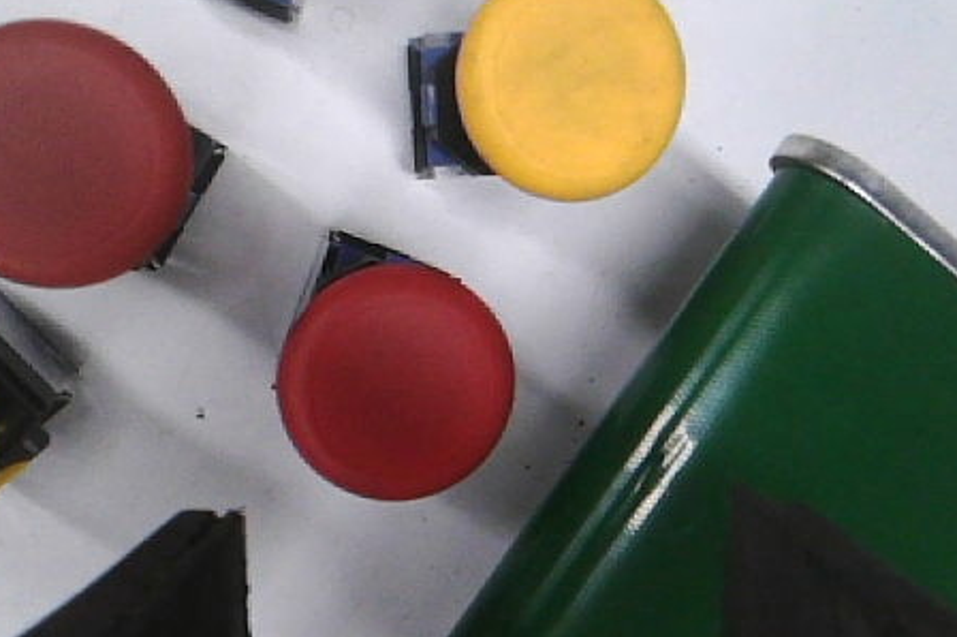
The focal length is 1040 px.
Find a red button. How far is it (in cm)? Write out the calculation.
Position in the image: (50, 135)
Edge pixels: (51, 22), (51, 285)
Size in the image = 285 − 22 = 263 px
Real size ≈ 3.8 cm
Distance = focal length × real size / size in the image = 1040 × 3.8 / 263 = 15.0 cm
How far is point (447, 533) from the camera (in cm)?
24.9
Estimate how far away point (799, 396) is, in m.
0.19
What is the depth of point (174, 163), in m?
0.16
